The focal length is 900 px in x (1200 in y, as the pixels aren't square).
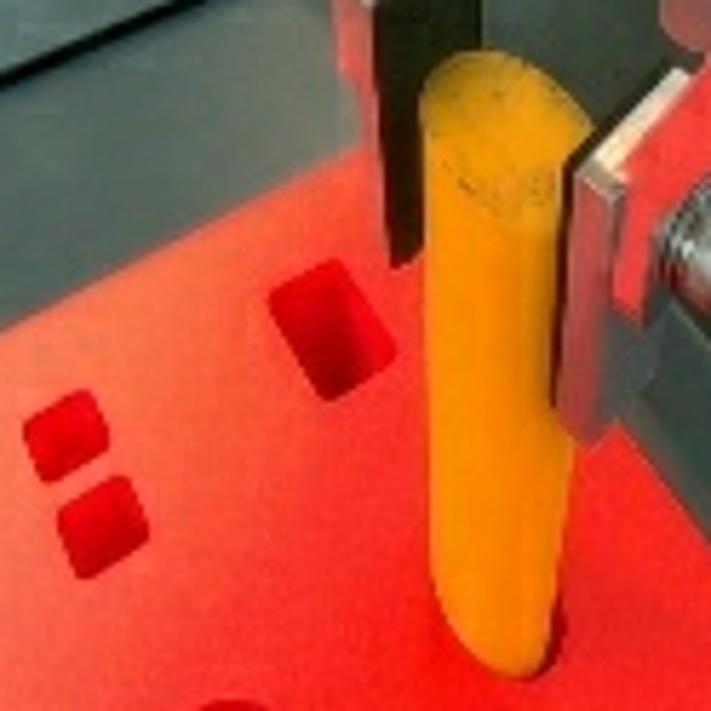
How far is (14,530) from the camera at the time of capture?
0.217 meters

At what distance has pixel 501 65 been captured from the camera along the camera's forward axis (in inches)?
5.39

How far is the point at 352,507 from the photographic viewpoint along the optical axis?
0.214 metres

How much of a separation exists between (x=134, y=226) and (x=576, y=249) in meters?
0.249

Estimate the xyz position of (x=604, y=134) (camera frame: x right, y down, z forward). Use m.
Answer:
(0.032, -0.021, 0.114)

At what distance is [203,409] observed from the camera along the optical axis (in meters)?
0.233

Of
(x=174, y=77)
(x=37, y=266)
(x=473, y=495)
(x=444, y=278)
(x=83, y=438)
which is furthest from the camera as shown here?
(x=174, y=77)

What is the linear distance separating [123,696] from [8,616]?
0.032 meters

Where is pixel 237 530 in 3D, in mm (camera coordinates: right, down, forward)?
(-27, 31, 213)

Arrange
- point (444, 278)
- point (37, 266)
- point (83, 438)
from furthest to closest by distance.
point (37, 266), point (83, 438), point (444, 278)

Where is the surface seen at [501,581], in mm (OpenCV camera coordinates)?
(29, 33, 172)

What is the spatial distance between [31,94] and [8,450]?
7.32 inches

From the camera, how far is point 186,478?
0.222 m

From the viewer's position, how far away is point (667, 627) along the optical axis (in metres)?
0.192

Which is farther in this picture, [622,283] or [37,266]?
[37,266]

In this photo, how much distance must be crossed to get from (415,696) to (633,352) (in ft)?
0.284

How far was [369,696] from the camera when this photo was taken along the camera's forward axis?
0.620 feet

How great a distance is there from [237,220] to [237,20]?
15.4 cm

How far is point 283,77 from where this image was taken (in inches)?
14.96

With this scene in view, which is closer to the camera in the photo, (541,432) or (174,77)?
(541,432)

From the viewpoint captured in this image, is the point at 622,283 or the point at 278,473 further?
the point at 278,473

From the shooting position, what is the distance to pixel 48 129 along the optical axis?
1.217 feet
